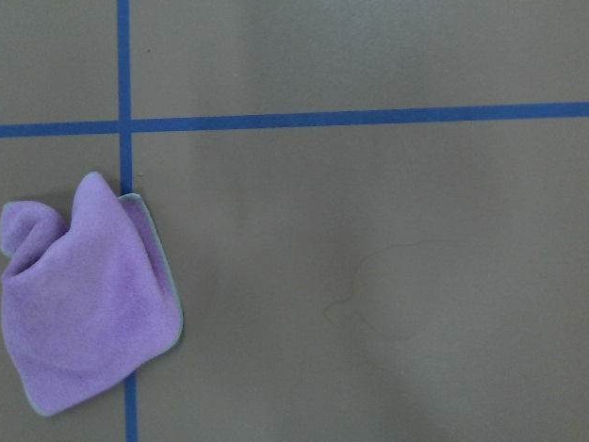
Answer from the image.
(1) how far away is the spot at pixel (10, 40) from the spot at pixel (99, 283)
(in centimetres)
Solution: 21.4
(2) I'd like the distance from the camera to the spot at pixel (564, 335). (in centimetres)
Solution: 30.2
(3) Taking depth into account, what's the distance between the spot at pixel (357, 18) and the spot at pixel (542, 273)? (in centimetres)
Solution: 22.1
